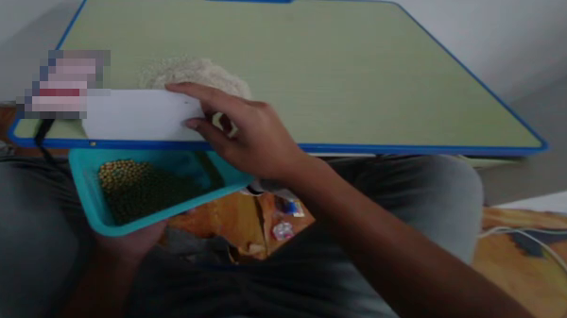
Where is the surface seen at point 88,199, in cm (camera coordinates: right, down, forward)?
(-19.7, 6.1, 29.3)

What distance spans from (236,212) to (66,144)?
761mm

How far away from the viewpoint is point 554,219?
1.276m

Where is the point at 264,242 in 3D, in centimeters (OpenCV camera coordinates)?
(-7.0, 30.1, 99.5)

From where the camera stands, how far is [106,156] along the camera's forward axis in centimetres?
40.0

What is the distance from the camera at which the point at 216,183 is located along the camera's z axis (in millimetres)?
438

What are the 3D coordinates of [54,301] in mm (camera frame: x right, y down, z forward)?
(-263, 219, 360)

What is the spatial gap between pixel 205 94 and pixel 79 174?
0.191 m

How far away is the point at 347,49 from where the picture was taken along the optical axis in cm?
64.1

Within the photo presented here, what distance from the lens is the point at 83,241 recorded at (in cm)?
38.5

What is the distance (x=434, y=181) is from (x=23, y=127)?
0.574 meters

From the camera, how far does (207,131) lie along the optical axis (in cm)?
28.3

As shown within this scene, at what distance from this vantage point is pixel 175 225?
3.113ft

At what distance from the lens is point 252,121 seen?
25.4 cm

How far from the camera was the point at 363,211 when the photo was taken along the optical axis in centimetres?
32.2
